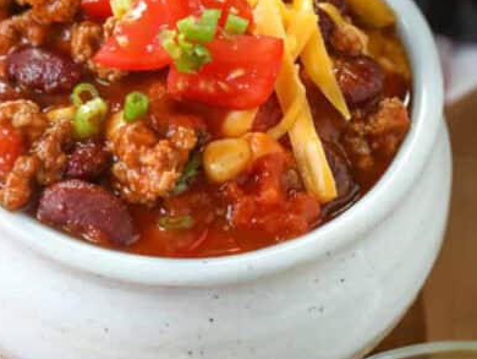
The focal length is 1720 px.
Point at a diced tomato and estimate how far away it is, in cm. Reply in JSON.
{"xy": [231, 74], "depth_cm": 32.6}
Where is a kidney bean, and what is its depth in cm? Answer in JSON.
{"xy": [86, 212], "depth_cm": 31.5}
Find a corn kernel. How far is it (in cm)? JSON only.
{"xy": [226, 158], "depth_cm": 32.0}
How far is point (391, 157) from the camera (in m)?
0.34
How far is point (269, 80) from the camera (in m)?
0.33
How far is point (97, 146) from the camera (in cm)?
32.6
